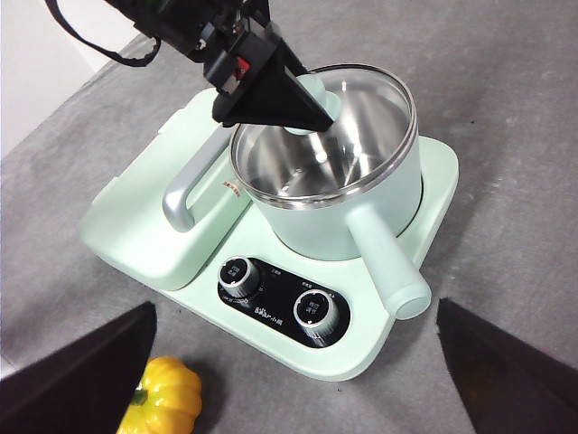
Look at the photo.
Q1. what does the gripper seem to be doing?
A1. it seems to be holding something pale green in or over the metal-lined pot, maybe putting it in or taking it out.

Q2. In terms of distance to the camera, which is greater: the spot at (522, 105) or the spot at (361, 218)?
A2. the spot at (522, 105)

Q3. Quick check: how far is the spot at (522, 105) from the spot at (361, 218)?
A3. approximately 0.302 m

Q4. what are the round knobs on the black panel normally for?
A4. adjusting the cooker's settings

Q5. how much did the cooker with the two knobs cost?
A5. can't tell from the photo

